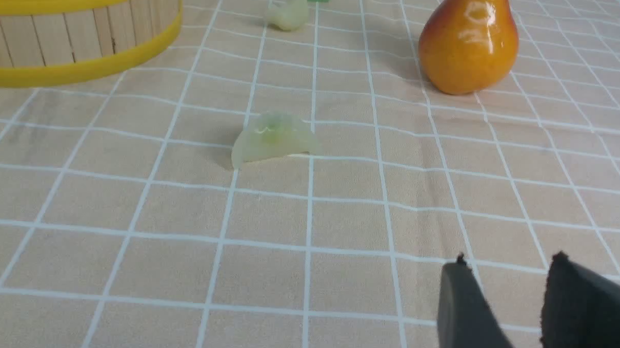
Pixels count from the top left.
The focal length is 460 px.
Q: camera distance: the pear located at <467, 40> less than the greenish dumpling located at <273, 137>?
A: no
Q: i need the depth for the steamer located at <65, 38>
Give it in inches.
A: It's about 12.9 in away.
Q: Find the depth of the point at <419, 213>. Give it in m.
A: Its depth is about 0.297 m.
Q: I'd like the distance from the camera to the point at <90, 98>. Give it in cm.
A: Estimated at 34.0 cm.
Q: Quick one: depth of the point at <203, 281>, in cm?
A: About 24.0 cm from the camera.
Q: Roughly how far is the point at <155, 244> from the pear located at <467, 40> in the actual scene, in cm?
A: 28.2 cm
